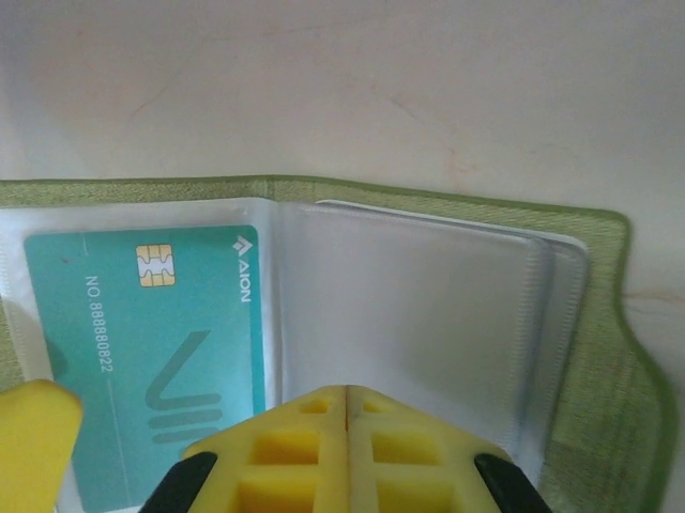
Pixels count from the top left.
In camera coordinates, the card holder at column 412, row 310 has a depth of 11 centimeters.
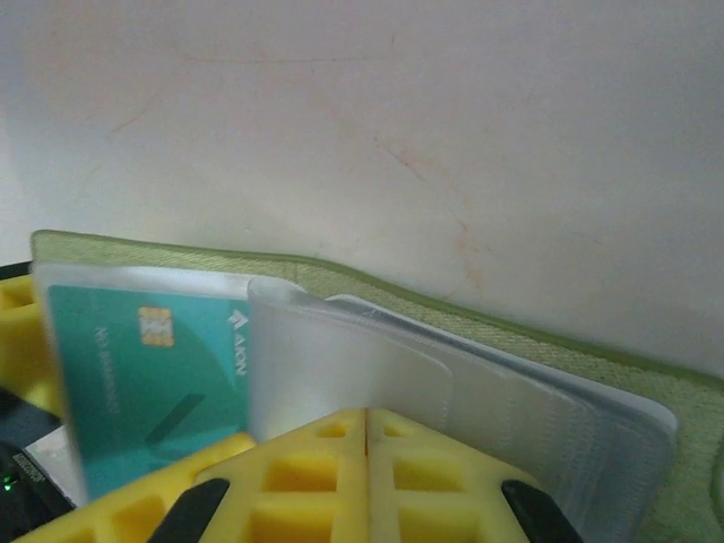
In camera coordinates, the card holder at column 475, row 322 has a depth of 8 centimeters.
